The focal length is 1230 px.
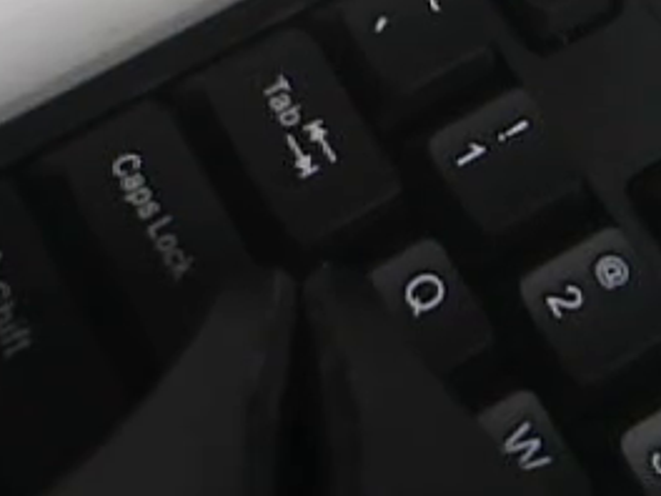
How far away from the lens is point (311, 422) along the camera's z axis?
0.333 ft

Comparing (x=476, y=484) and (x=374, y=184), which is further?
(x=374, y=184)

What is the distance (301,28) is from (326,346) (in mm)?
58

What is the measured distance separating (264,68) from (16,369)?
4.3cm

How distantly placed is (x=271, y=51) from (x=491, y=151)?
28mm

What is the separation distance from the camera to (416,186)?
0.14m

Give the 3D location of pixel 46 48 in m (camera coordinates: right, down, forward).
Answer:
(-0.038, -0.026, 0.160)

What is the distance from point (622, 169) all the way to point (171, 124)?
0.05m

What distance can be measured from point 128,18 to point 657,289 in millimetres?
75

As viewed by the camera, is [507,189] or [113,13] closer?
[507,189]

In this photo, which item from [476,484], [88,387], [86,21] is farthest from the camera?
[86,21]

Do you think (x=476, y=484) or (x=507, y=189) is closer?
(x=476, y=484)

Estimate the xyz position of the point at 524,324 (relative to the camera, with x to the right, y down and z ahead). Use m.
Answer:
(0.021, 0.008, 0.140)

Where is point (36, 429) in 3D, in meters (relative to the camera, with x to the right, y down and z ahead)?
(-0.031, 0.019, 0.132)

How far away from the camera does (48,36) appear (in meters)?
0.16

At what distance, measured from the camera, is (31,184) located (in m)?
0.14

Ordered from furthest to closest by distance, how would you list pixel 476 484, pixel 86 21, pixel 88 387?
pixel 86 21 > pixel 88 387 > pixel 476 484

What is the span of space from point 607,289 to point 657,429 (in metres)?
0.01

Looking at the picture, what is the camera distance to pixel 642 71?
0.490ft

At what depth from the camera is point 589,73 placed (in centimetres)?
14.9

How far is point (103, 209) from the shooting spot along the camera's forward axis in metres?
0.14

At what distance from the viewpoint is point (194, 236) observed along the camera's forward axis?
0.14 meters

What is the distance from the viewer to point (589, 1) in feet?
0.49
